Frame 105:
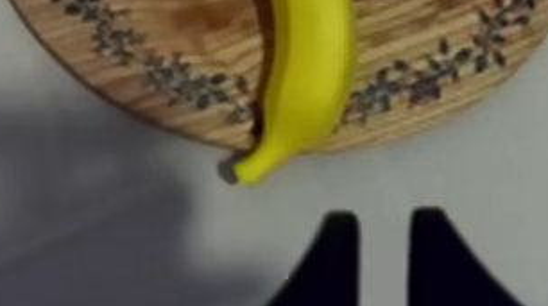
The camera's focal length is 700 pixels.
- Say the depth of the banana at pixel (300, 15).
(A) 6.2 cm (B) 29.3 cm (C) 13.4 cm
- B
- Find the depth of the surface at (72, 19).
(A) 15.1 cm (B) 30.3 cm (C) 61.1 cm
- B
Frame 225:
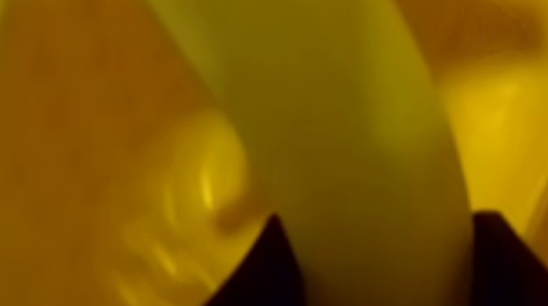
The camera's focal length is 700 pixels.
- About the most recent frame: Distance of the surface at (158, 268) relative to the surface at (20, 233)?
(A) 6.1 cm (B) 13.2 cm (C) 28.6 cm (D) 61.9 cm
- A
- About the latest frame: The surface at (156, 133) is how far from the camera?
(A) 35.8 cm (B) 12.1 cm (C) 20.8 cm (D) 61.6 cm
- C
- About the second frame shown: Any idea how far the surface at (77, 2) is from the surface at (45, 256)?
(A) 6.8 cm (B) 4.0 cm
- A
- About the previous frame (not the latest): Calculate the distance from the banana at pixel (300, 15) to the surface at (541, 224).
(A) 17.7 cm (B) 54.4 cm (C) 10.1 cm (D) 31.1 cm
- A
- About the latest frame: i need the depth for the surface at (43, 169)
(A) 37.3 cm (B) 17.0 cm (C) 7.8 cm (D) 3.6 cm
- B
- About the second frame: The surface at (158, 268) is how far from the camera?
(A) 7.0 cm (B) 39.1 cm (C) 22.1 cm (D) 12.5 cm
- C
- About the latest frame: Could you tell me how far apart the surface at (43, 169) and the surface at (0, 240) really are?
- 2.1 cm
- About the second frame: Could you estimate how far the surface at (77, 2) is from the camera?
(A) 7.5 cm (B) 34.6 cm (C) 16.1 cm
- C
